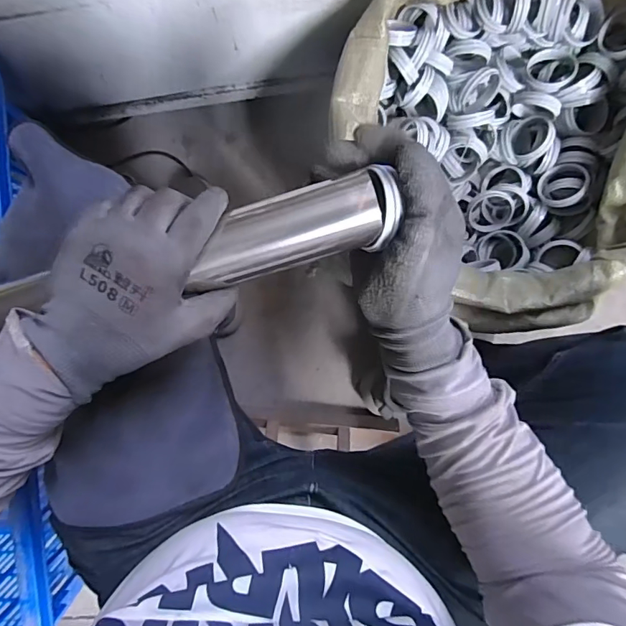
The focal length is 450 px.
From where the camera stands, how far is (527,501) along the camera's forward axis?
0.341 m

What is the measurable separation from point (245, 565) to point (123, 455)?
145mm

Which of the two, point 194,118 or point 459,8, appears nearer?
point 459,8

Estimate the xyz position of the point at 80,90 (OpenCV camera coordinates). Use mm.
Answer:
(-368, -349, 686)

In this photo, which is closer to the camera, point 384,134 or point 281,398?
point 384,134

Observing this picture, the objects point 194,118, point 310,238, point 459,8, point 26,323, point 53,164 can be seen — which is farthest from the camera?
point 194,118

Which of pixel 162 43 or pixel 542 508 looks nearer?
pixel 542 508

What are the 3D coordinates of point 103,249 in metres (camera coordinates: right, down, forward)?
(-0.130, -0.039, 0.271)

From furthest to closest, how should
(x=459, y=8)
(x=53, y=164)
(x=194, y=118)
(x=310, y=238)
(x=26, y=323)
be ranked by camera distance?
1. (x=194, y=118)
2. (x=459, y=8)
3. (x=53, y=164)
4. (x=310, y=238)
5. (x=26, y=323)

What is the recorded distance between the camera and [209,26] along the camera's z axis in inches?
22.66

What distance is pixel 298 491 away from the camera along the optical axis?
41.7cm

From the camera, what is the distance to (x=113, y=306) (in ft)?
0.882

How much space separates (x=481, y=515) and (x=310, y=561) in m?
0.132

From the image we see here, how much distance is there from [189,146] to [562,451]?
2.518 ft

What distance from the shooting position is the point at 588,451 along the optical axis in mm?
425

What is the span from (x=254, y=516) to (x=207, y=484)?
0.068 meters

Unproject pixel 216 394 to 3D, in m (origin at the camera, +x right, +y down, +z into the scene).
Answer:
(-0.098, 0.081, 0.446)

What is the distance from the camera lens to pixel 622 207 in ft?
1.906

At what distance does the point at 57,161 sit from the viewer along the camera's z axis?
387 millimetres

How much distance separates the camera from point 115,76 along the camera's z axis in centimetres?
68.1

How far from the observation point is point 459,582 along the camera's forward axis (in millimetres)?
429

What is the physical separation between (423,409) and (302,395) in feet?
1.731

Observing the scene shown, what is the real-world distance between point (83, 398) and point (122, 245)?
103 mm
